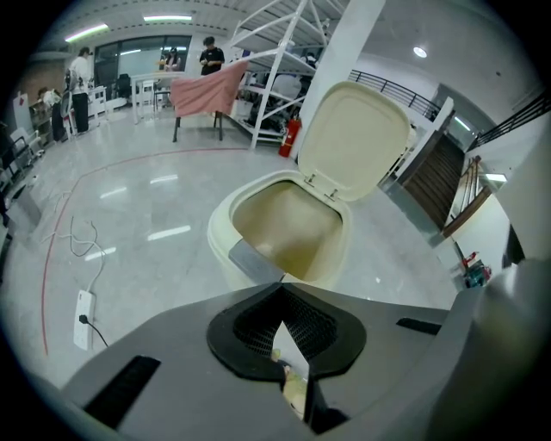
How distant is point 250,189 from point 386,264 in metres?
1.064

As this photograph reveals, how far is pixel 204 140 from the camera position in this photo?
3.580ft

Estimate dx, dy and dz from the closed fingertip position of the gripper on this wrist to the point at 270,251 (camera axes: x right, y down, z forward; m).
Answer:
(-0.039, 0.073, 0.403)

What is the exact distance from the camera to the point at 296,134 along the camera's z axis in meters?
1.218

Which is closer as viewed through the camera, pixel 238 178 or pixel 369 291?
pixel 369 291

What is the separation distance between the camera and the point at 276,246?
1.633 feet

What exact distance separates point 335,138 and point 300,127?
1.202m

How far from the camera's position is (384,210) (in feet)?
3.106

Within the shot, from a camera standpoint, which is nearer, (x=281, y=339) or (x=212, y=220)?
(x=212, y=220)

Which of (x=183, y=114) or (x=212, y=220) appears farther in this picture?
(x=183, y=114)

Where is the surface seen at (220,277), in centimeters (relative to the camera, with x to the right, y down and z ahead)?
(-21.6, 21.8, 44.0)

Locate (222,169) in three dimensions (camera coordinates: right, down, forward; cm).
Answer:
(-40.8, -36.8, 87.2)

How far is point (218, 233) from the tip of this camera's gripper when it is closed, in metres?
0.101

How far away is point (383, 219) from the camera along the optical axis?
96.9 centimetres

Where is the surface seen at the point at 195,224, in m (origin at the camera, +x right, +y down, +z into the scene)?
(-0.381, 0.022, 0.541)

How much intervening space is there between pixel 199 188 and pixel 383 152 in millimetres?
833

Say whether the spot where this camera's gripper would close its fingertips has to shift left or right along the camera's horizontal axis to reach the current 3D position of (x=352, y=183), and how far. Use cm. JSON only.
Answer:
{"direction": "right", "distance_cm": 16.1}

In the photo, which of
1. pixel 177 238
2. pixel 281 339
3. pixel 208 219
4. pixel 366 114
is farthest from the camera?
pixel 208 219

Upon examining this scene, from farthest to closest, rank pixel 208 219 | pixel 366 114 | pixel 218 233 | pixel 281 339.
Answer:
pixel 208 219 → pixel 281 339 → pixel 366 114 → pixel 218 233

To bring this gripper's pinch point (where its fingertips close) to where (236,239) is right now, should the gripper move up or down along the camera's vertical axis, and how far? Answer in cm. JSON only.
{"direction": "up", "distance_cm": 3.0}

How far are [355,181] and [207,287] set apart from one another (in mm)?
560

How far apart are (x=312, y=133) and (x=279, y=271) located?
27.9 centimetres

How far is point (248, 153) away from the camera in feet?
3.773

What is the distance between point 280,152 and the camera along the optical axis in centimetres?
134.7

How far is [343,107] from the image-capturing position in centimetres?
19.5

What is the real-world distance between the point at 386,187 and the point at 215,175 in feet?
5.240

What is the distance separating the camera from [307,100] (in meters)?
1.016
